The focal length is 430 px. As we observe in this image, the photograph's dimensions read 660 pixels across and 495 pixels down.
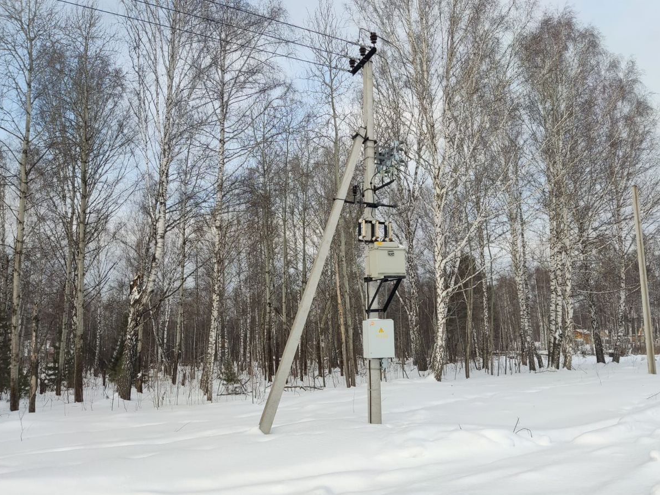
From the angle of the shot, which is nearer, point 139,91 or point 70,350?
point 139,91

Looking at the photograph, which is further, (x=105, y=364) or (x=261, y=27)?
(x=105, y=364)

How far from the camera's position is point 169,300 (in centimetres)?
2045

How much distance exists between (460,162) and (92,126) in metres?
10.3

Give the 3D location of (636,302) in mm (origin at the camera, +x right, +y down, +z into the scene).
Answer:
(17925, 3232, 25102)

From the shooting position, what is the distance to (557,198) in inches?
582

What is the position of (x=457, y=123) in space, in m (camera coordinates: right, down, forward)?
(3.31, -3.22, 11.24)

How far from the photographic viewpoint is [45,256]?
15.9m

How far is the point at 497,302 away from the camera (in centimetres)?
3691

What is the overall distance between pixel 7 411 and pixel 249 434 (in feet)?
25.9

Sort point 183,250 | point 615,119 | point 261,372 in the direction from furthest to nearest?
point 261,372, point 615,119, point 183,250

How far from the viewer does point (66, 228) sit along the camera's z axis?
44.9ft

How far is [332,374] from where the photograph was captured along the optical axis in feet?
62.6

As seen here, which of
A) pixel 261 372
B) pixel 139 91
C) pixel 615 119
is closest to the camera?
pixel 139 91

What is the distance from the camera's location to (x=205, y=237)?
15.1m

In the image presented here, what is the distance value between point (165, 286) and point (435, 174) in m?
14.6

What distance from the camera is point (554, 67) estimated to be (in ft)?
48.3

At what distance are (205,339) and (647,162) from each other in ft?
94.0

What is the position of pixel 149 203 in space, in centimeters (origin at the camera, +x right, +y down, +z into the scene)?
(-461, -112, 1116)

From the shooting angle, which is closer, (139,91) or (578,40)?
(139,91)

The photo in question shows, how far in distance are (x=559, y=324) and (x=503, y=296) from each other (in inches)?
950

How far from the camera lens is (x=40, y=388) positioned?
15.7 meters

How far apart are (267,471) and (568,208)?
14.6m
